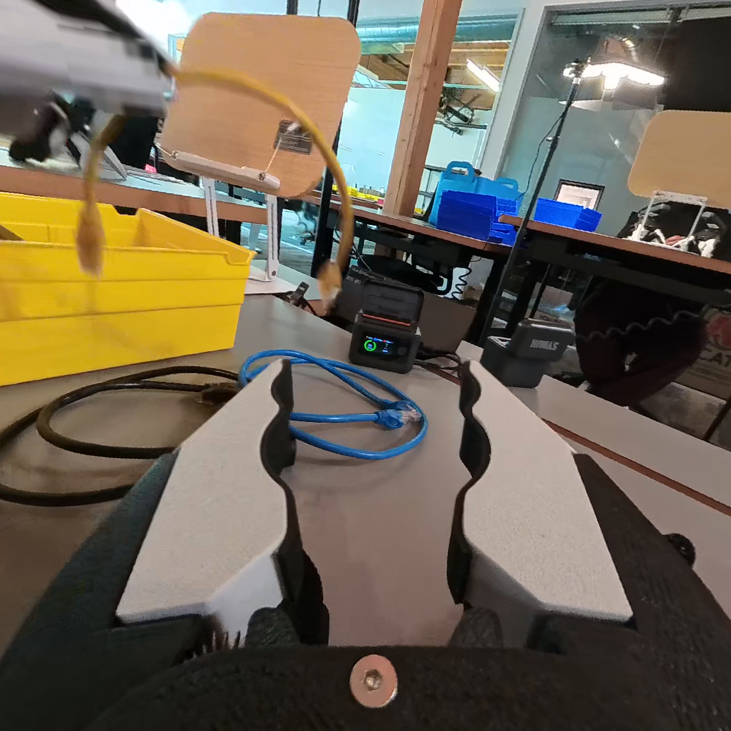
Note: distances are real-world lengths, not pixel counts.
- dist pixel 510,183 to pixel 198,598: 271cm.
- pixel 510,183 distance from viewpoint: 241cm.
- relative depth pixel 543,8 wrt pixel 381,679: 336cm.
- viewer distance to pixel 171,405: 32cm.
